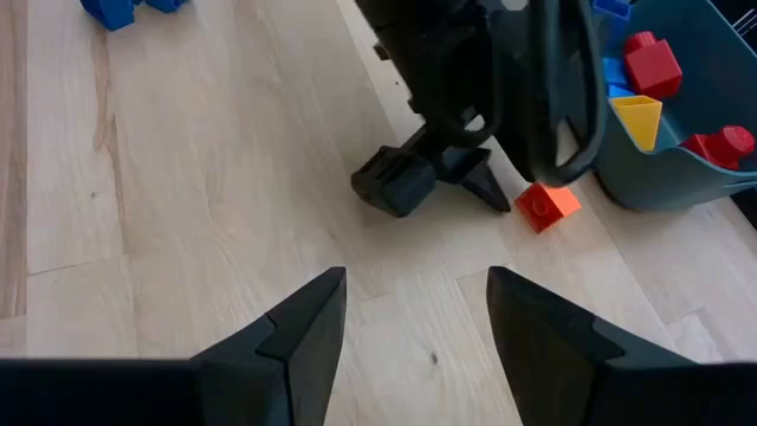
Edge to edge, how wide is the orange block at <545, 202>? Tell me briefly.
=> Side to side, the width of the orange block at <545, 202> is about 0.04 m.
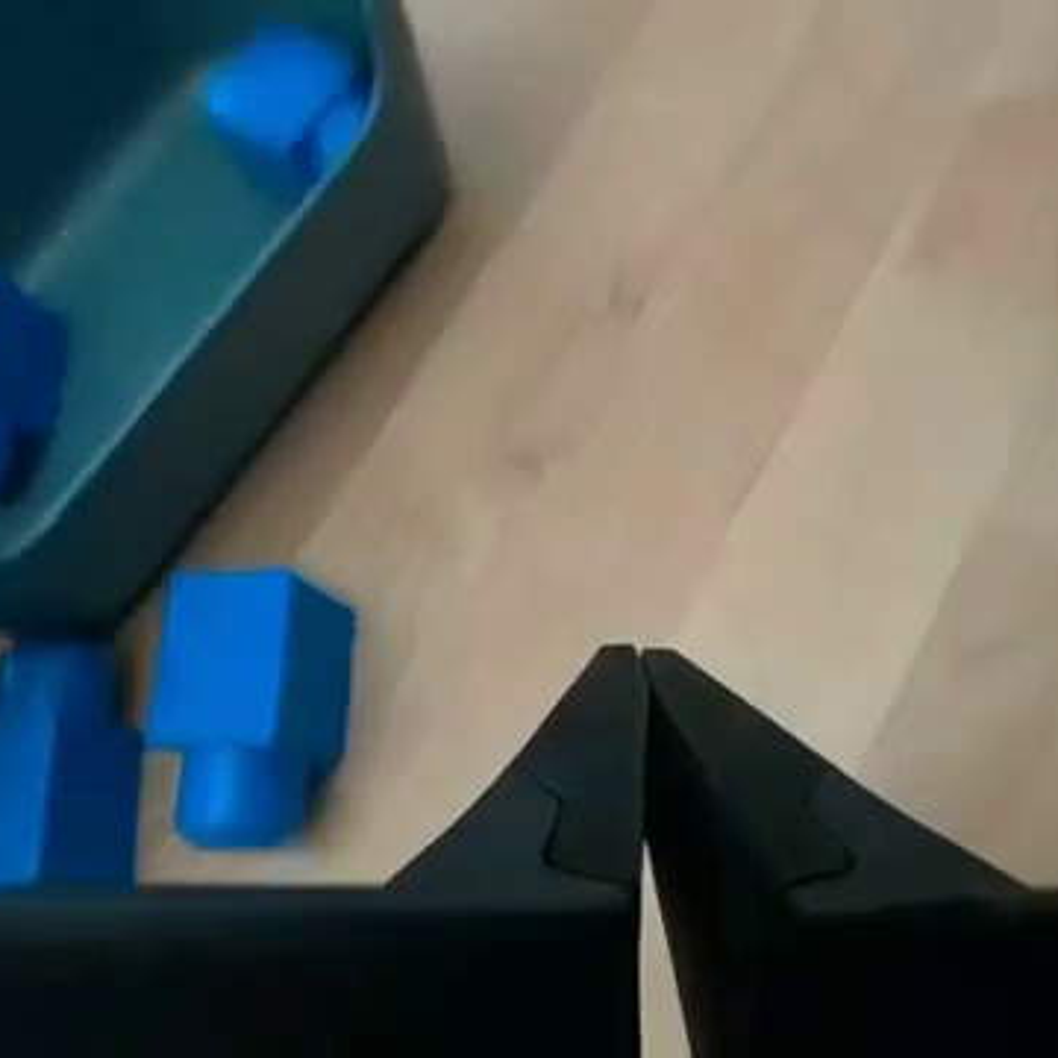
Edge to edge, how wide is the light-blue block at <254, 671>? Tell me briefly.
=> Side to side, the width of the light-blue block at <254, 671> is about 0.04 m.
